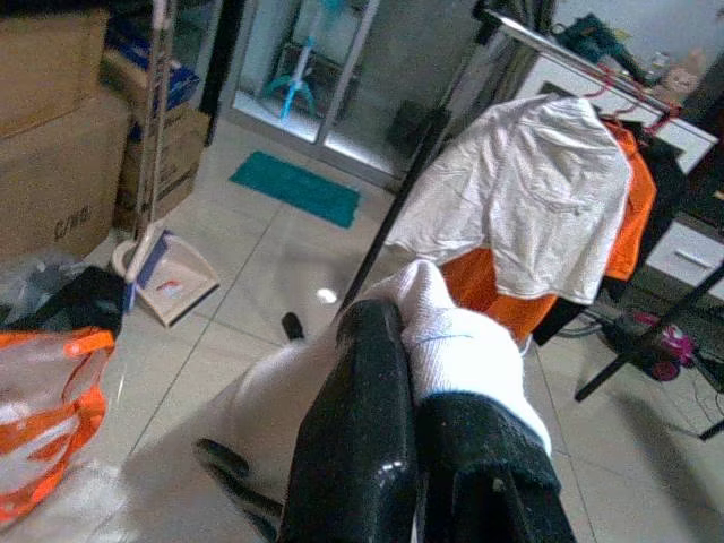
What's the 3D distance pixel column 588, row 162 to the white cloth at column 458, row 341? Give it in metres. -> 1.05
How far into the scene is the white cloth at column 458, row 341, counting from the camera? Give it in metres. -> 0.07
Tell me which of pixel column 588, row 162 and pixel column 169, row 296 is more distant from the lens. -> pixel column 169, row 296
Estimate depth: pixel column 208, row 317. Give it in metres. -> 1.22
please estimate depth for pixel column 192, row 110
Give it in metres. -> 1.41
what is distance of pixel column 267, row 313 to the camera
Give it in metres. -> 1.31
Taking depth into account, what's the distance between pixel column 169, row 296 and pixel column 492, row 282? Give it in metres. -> 0.86
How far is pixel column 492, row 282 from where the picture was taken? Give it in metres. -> 1.24
